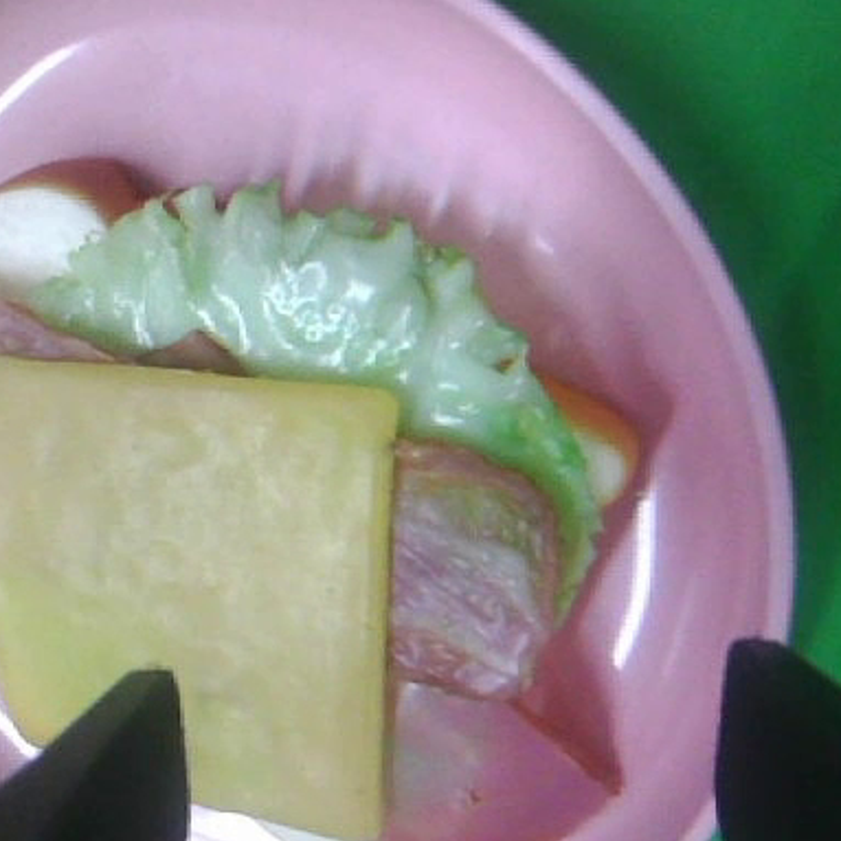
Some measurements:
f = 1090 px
1. Vertically, in the gripper's view, how far is the lettuce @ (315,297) from the jaws' center line (cm)?
3.1 centimetres up.
2. Sighting down the gripper, is the plate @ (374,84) within 4 centimetres of that line?
Nope.
3. Looking at the gripper, is the lettuce off to its left or its right?
Left.
